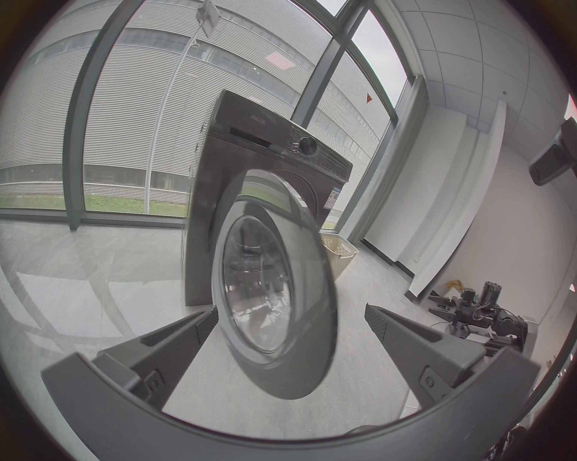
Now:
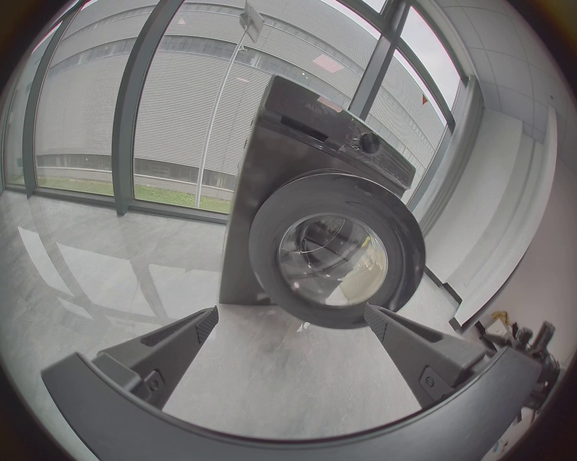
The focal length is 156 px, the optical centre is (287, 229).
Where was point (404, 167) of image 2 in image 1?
[341, 164]
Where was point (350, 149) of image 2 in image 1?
[290, 153]
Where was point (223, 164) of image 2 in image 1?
[171, 164]
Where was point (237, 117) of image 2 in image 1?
[186, 117]
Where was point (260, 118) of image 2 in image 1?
[210, 129]
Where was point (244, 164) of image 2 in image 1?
[197, 171]
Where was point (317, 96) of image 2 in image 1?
[262, 108]
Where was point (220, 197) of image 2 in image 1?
[169, 200]
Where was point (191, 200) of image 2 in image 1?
[139, 206]
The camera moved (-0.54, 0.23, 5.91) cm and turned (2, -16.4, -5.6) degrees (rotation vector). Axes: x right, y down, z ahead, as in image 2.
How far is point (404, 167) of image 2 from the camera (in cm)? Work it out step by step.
In image 1: (341, 164)
Lens distortion: too large to triangulate
Estimated depth ≈ 44.0 cm
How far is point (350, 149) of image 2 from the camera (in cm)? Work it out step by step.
In image 1: (290, 153)
Lens distortion: too large to triangulate
Estimated depth ≈ 36.1 cm
